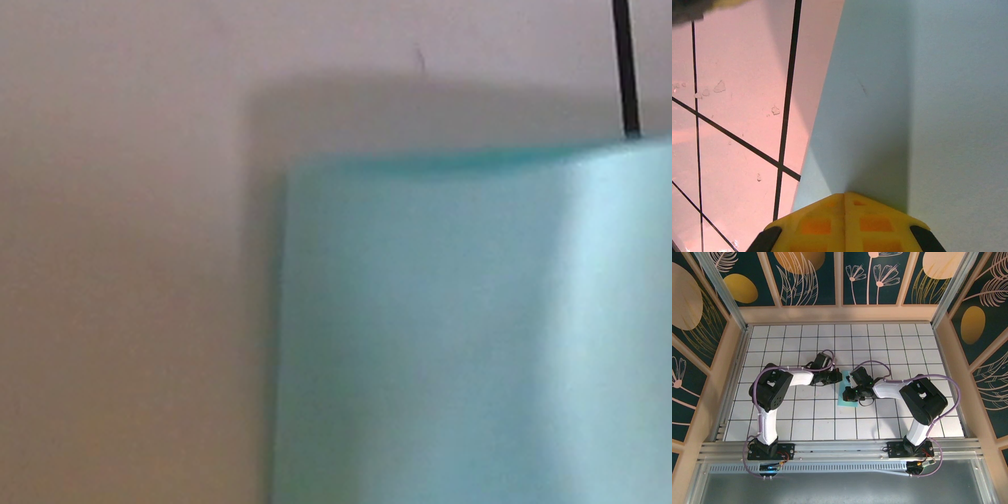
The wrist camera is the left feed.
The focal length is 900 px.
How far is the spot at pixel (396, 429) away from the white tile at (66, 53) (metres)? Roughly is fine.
about 0.05 metres
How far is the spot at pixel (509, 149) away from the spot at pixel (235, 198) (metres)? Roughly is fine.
about 0.04 metres
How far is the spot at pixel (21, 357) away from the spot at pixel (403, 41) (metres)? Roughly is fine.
about 0.05 metres
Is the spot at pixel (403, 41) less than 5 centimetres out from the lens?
no
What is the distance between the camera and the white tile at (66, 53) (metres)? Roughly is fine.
about 0.08 metres
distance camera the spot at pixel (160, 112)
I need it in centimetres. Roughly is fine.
about 8 centimetres
